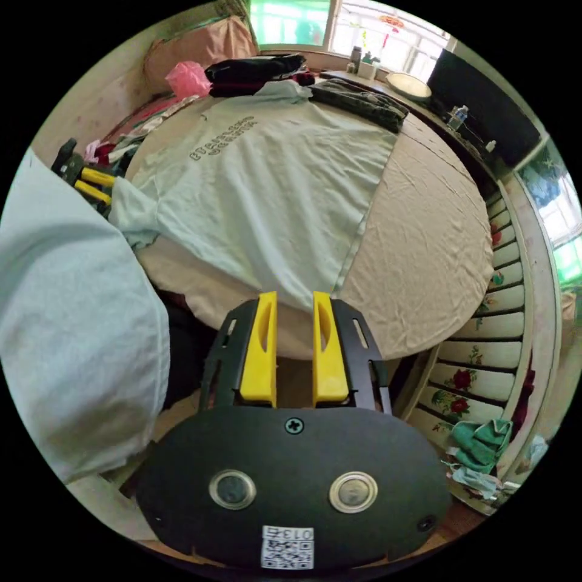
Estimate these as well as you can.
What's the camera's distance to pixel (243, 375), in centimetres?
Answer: 6.4 centimetres
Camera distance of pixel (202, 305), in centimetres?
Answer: 21.0 centimetres
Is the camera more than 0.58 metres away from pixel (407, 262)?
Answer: Nope
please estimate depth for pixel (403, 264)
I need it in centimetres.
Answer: 23.8 centimetres
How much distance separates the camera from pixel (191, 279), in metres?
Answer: 0.214 metres
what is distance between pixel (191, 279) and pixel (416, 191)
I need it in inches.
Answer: 18.4 inches
